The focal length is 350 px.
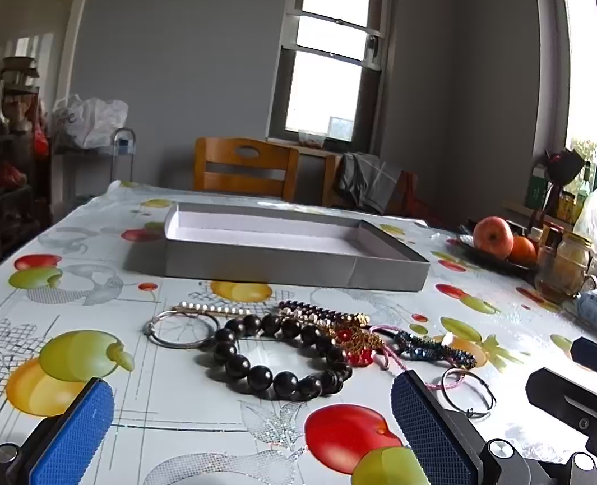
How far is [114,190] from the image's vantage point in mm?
650

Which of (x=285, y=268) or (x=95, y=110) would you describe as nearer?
(x=285, y=268)

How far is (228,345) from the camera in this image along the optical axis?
0.198m

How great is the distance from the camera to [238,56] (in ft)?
4.396

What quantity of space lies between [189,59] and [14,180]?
1688 mm

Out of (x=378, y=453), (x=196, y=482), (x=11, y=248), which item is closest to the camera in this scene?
(x=196, y=482)

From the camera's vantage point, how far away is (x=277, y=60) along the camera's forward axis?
1.389 metres

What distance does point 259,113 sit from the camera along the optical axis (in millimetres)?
1436

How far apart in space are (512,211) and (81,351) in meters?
1.394

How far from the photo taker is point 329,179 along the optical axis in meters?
1.412

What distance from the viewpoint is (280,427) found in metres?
0.156

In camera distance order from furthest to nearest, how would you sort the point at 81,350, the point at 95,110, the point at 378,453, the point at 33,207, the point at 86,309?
the point at 33,207
the point at 95,110
the point at 86,309
the point at 81,350
the point at 378,453

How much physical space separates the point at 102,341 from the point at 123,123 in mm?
1216

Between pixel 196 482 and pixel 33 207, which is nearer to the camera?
pixel 196 482

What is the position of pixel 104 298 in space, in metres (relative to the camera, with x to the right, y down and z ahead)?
(-0.154, 0.042, 0.243)

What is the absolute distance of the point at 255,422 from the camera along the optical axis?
156 millimetres

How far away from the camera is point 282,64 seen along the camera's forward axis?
4.869 ft

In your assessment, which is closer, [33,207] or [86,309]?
[86,309]

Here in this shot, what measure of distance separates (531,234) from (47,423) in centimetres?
100.9

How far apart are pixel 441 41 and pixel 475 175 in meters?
0.745

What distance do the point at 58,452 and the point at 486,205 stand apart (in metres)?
1.538

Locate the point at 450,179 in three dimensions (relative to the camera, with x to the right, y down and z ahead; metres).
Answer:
(0.747, -0.322, 1.565)

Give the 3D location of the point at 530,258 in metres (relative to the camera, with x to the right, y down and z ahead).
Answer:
(0.479, 0.016, 0.595)
